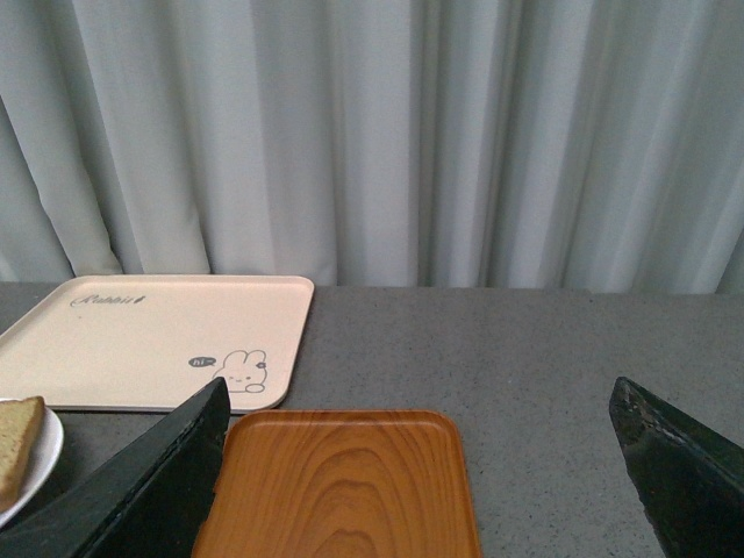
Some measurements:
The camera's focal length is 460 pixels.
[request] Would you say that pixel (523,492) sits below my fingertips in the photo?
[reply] Yes.
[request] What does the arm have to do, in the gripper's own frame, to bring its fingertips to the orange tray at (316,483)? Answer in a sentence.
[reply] Move the gripper 5.7 cm to the left, 27.9 cm down and 18.4 cm forward.
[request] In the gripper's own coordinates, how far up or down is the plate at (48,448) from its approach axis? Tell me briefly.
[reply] Move 24.2 cm down.
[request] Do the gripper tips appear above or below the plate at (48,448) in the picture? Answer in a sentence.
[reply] In the picture, the gripper tips are above the plate at (48,448).
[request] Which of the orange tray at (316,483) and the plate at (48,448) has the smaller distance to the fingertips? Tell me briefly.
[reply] The orange tray is nearest.
